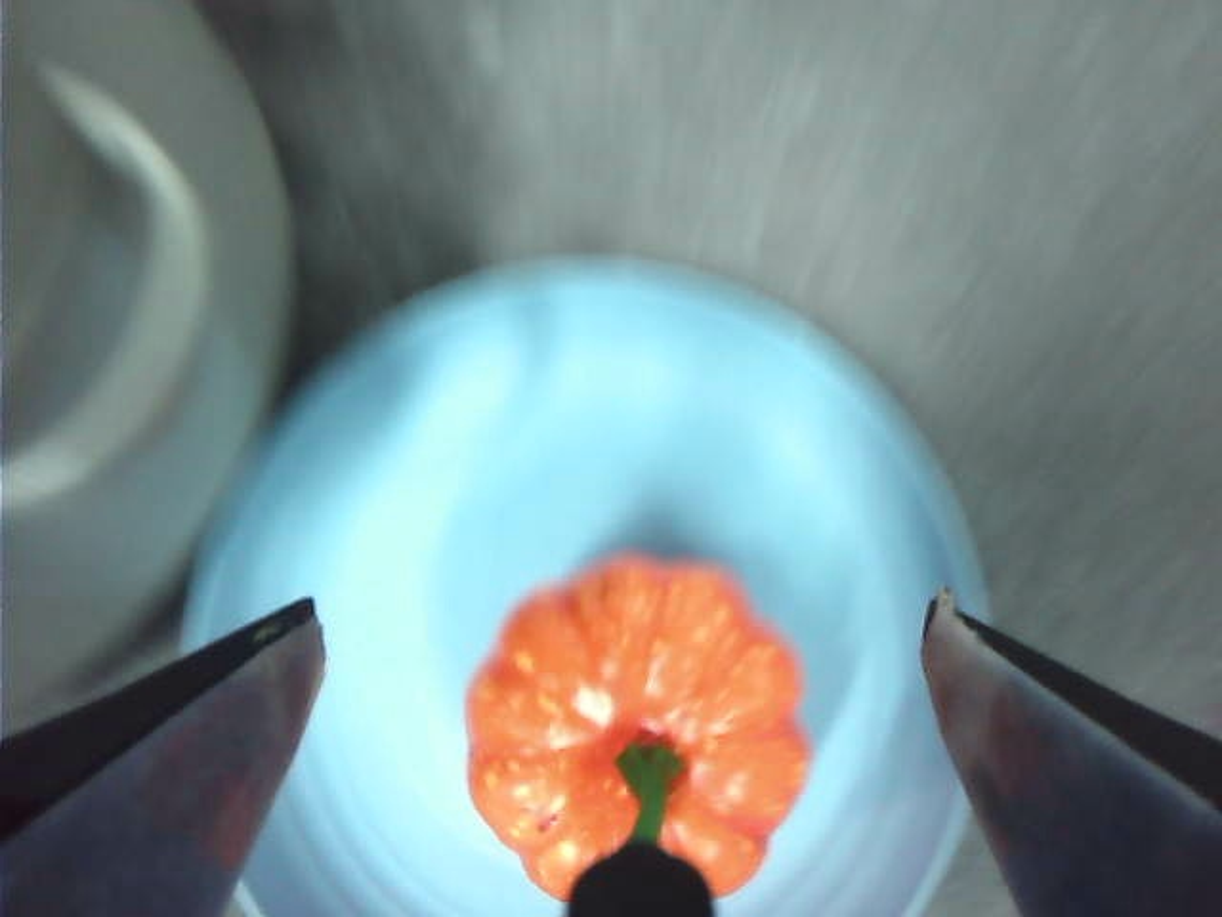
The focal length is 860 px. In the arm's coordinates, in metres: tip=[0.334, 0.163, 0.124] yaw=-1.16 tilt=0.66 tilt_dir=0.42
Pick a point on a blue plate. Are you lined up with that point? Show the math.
Blue plate: at (575, 440)
Where the gripper would land if lowered vertically: (625, 648)
Offset right in the image ~ -0.015 m
Offset up in the image ~ 0.063 m
Image right, in the arm's axes = (cos(yaw), sin(yaw)) = (cos(-1.16), sin(-1.16)) = (0.399, -0.917)
Image up, in the arm's axes = (-sin(yaw), cos(yaw)) = (0.917, 0.399)
Move = offset right * image right + offset up * image up = -0.015 * (0.399, -0.917) + 0.063 * (0.917, 0.399) = (0.052, 0.039) m
Goal = tip + move = (0.334, 0.163) + (0.052, 0.039) = (0.386, 0.202) m
Length of the move = sqrt(0.052**2 + 0.039**2) = 0.065 m
Lined up (within 0.02 m)? 0.065 >= 0.02, so no
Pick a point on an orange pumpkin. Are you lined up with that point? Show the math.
Orange pumpkin: at (634, 747)
Where the gripper would land if lowered vertically: (625, 648)
Offset right in the image ~ 0.003 m
Offset up in the image ~ -0.020 m
Image right, in the arm's axes = (cos(yaw), sin(yaw)) = (cos(-1.16), sin(-1.16)) = (0.399, -0.917)
Image up, in the arm's axes = (-sin(yaw), cos(yaw)) = (0.917, 0.399)
Move = offset right * image right + offset up * image up = 0.003 * (0.399, -0.917) + (-0.020) * (0.917, 0.399) = (-0.017, -0.011) m
Goal = tip + move = (0.334, 0.163) + (-0.017, -0.011) = (0.317, 0.152) m
Length of the move = sqrt((-0.017)**2 + (-0.011)**2) = 0.02025 m
Lined up (within 0.02 m)? 0.02025 >= 0.02, so no
